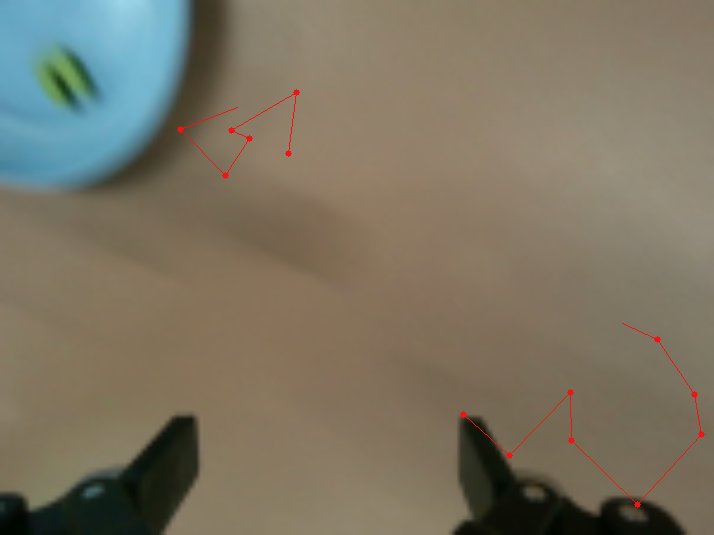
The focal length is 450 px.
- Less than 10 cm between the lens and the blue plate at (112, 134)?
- nope
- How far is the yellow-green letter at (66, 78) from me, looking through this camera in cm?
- 23.7 cm
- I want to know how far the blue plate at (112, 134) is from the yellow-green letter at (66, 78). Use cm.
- 3.8 cm
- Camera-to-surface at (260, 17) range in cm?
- 22.7 cm
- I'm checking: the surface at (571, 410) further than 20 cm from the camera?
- yep
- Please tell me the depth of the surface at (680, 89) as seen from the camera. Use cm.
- 22.0 cm
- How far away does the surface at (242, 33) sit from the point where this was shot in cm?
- 23.1 cm
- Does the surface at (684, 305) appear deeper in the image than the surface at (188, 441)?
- yep
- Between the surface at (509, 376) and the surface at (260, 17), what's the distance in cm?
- 25.2 cm
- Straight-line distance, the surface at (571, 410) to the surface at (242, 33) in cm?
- 29.8 cm
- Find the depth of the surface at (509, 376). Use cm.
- 28.4 cm
